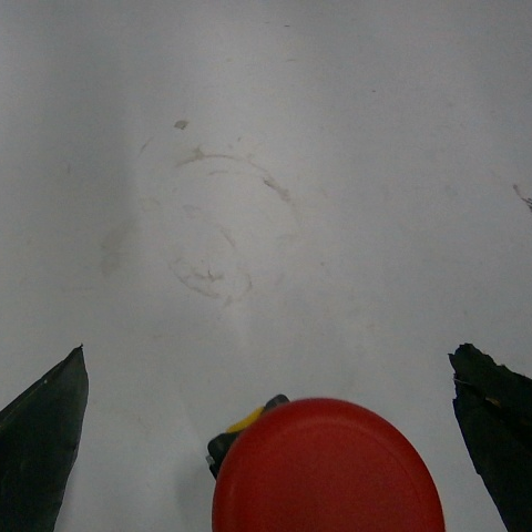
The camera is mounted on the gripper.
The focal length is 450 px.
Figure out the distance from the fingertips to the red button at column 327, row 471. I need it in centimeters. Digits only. 2.9
